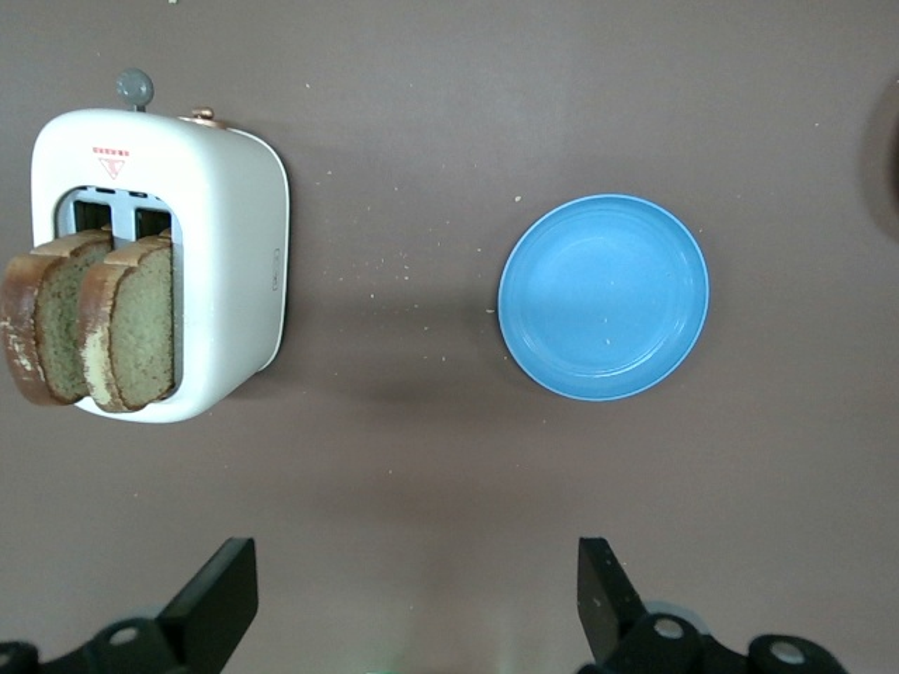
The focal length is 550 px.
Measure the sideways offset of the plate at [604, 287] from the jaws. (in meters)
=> 0.156m right, approximately.
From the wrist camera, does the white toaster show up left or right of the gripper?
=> Going by the photo, left.
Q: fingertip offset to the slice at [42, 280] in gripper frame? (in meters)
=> The fingertips need to go 0.229m left, 0.086m up and 0.157m forward.
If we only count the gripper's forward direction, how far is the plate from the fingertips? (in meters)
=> 0.375m forward.
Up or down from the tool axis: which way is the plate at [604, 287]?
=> For pointing at the plate at [604, 287], the required vertical shift in the gripper frame is up.
